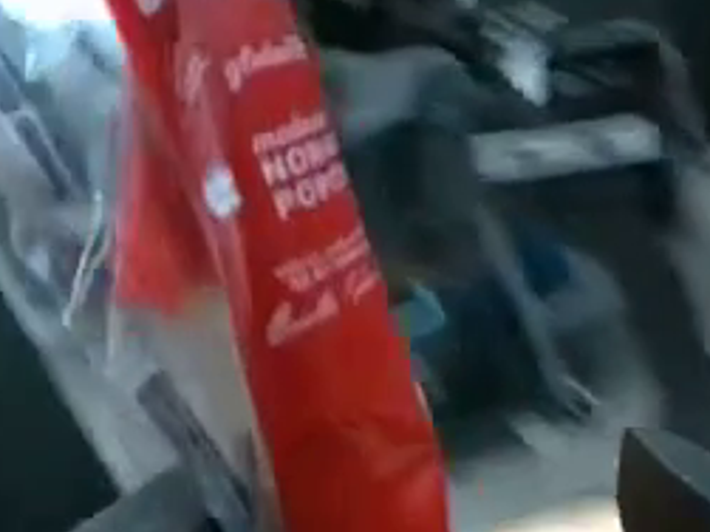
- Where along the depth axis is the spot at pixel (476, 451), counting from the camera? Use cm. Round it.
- Depth: 294 cm.
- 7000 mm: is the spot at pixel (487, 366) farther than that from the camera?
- no
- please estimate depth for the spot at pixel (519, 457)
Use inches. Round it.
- The spot at pixel (519, 457) sits about 110 in away.
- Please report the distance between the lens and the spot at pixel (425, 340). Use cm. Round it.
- Roughly 296 cm from the viewpoint.
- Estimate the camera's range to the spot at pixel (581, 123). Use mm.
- I'd estimate 248 mm.
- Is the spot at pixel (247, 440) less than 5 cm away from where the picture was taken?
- no
